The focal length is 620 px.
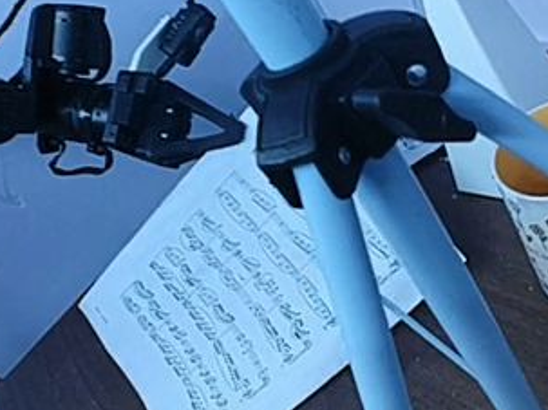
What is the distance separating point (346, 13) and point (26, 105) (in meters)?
0.528

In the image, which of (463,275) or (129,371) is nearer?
(463,275)

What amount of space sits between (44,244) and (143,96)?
1.301 ft

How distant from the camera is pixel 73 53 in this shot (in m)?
0.518

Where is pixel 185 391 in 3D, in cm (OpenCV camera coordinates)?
(-8.2, 17.0, 54.1)

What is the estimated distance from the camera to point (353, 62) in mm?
149

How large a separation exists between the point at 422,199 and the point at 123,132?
1.151 ft

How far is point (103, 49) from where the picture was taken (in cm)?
53.4

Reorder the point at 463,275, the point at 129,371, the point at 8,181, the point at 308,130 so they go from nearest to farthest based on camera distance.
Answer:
the point at 308,130, the point at 463,275, the point at 129,371, the point at 8,181

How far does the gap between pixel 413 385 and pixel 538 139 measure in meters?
0.281

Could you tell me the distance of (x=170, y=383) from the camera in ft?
1.835

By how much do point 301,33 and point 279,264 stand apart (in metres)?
0.388

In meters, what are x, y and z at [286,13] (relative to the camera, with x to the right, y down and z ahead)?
(0.003, -0.047, 0.145)

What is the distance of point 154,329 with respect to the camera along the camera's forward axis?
58.8 centimetres

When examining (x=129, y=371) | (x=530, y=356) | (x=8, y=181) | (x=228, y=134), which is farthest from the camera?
(x=8, y=181)

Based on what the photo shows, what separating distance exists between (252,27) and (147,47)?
0.392m

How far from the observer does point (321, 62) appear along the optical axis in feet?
0.491

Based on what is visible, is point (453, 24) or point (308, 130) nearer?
point (308, 130)

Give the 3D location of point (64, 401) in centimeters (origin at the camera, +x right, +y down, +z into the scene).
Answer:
(-23.2, 21.9, 63.0)

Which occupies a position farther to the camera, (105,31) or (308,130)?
(105,31)

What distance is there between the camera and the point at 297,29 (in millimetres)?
148

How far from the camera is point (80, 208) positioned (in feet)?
2.669

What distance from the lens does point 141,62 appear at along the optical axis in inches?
20.28
